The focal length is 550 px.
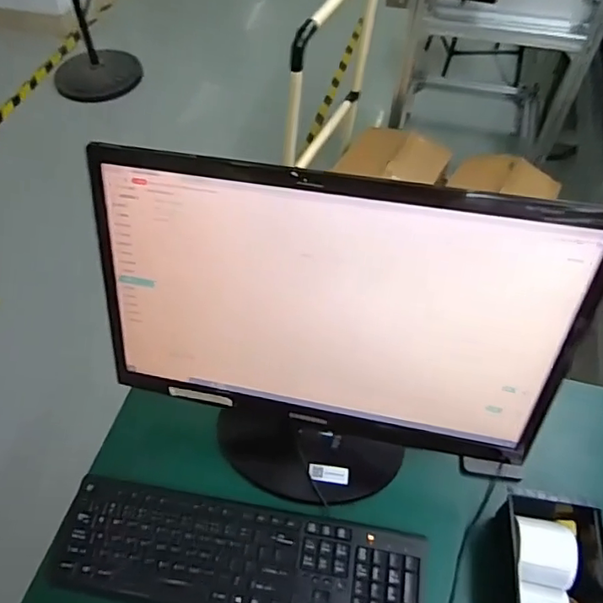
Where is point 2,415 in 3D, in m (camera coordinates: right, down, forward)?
(-1.414, 0.545, 2.467)

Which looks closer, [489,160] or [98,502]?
[98,502]

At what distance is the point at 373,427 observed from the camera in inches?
31.04

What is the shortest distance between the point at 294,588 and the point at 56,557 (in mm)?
300

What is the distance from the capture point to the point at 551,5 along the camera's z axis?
1717 mm

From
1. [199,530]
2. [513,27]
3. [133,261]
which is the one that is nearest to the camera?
[133,261]

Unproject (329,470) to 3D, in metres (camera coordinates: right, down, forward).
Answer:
(0.035, 0.233, 0.741)

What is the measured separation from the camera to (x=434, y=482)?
2.475 feet

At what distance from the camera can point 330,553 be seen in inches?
26.15

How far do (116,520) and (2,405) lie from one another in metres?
2.13

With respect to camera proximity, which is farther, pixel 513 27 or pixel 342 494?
pixel 513 27

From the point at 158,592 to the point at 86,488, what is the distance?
16.6 centimetres

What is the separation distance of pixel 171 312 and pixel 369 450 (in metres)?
0.34

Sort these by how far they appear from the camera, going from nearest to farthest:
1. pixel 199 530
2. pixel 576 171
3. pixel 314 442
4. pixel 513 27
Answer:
pixel 199 530, pixel 314 442, pixel 513 27, pixel 576 171

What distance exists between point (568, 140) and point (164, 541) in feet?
6.85

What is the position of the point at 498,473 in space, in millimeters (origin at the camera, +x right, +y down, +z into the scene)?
(263, 238, 756)

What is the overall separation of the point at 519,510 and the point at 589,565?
0.09m

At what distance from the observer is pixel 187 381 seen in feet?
2.26

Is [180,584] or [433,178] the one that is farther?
[433,178]

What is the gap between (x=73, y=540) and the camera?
653mm

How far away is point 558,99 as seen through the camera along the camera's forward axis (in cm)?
191.5

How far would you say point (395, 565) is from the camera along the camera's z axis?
2.154 ft

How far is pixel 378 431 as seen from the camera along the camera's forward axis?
78.7 centimetres
